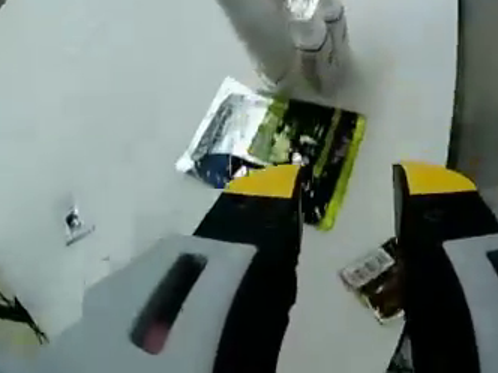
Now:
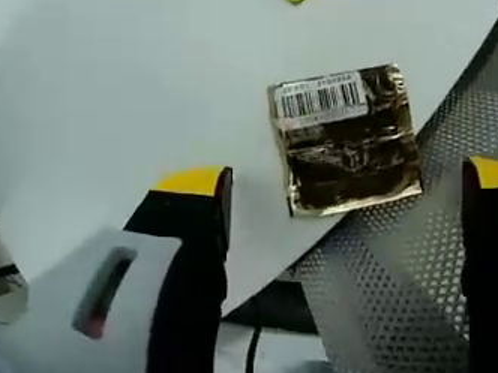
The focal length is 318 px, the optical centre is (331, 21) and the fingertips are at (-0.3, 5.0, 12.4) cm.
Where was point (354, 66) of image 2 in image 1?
[377, 245]
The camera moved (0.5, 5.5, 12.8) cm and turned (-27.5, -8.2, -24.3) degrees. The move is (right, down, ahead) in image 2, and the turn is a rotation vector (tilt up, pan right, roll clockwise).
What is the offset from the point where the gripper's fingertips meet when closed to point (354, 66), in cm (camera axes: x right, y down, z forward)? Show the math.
Match in image 1: (377, 245)
Lens distortion: too large to triangulate
Depth by eye ≈ 14.7 cm
Right of the camera = (x − centre x) × depth / focal length = (354 − 331) × 14.7 / 318 = 1.1 cm
Down from the camera = (y − centre y) × depth / focal length = (66 − 21) × 14.7 / 318 = 2.1 cm
Offset = (right, down, depth) − fingertips = (1.1, 2.1, 14.7) − (-0.3, 5.0, 12.4) = (1.4, -2.9, 2.3) cm
Between the fingers? no
